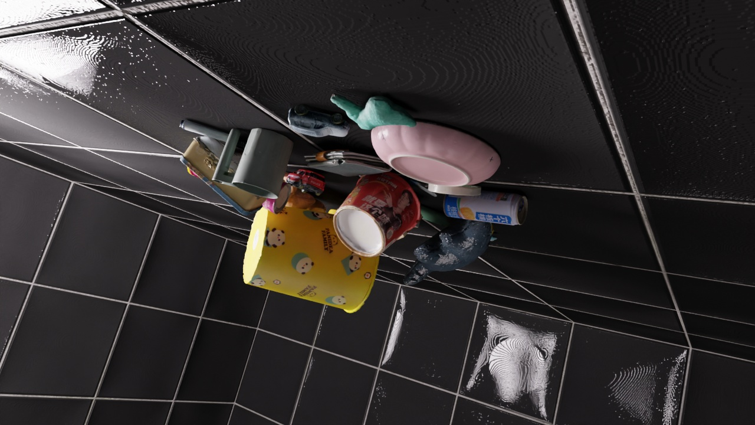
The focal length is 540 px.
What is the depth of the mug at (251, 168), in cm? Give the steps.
Edge pixels: (222, 150), (285, 172)
Real size parallel to the image plane ≈ 11.8 cm
Size in the image = √((285 − 222)² + (172 − 150)²) = 67 px
Distance from the camera = focal length × real size ÷ size in the image = 540 × 11.8 ÷ 67 = 95.1 cm
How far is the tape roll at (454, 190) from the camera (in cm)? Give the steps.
Edge pixels: (427, 189), (481, 191)
Real size parallel to the image plane ≈ 8.9 cm
Size in the image = √((481 − 427)² + (191 − 189)²) = 54 px
Distance from the camera = focal length × real size ÷ size in the image = 540 × 8.9 ÷ 54 = 89.0 cm
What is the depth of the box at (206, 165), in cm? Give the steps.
Edge pixels: (189, 146), (262, 204)
Real size parallel to the image plane ≈ 17.9 cm
Size in the image = √((262 − 189)² + (204 − 146)²) = 93 px
Distance from the camera = focal length × real size ÷ size in the image = 540 × 17.9 ÷ 93 = 103.9 cm
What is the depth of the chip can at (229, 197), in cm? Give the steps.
Edge pixels: (186, 171), (291, 190)
Real size parallel to the image plane ≈ 22.1 cm
Size in the image = √((291 − 186)² + (190 − 171)²) = 107 px
Distance from the camera = focal length × real size ÷ size in the image = 540 × 22.1 ÷ 107 = 111.5 cm
